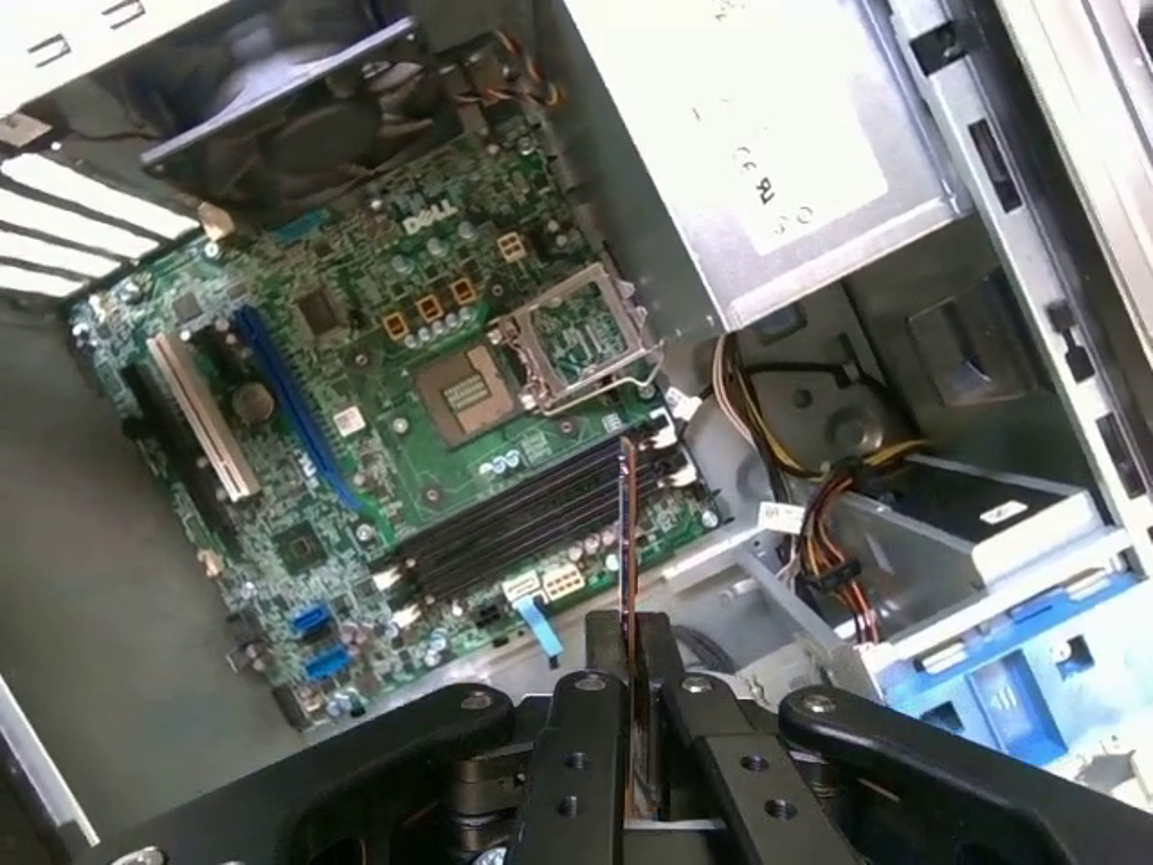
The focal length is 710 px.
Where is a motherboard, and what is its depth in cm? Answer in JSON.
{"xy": [379, 397], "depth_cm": 35.3}
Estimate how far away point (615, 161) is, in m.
0.246
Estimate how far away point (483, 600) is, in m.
0.359
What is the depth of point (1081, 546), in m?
0.212
